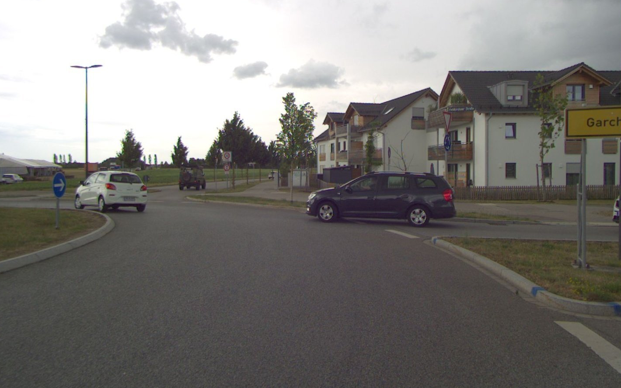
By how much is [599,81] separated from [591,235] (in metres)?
28.5

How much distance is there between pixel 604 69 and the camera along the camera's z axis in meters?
37.7

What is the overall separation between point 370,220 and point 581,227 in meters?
5.67

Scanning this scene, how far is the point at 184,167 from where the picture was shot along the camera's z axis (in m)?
37.8

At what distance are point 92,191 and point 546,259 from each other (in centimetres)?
1460

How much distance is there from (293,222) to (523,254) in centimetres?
623

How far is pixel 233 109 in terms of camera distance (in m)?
39.0

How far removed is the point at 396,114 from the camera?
44.7 m

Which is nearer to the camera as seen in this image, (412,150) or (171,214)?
(171,214)

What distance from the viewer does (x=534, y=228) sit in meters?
11.8

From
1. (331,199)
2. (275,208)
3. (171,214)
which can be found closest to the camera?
(331,199)

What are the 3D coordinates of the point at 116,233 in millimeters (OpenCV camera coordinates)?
(-4333, 847, 9467)

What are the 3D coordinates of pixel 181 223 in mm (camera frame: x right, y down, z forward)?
(-3445, 760, 11376)

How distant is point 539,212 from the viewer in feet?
55.7

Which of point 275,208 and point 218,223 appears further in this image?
point 275,208

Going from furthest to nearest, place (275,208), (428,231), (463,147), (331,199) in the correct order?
(463,147)
(275,208)
(331,199)
(428,231)

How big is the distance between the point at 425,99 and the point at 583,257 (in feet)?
134

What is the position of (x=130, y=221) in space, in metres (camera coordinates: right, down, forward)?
(-4.92, 0.73, 11.62)

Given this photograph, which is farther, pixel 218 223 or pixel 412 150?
pixel 412 150

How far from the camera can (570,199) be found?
82.0 feet

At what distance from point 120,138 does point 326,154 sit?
1084 inches

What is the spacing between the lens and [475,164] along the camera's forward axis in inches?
1339

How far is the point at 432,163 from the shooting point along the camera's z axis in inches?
1749
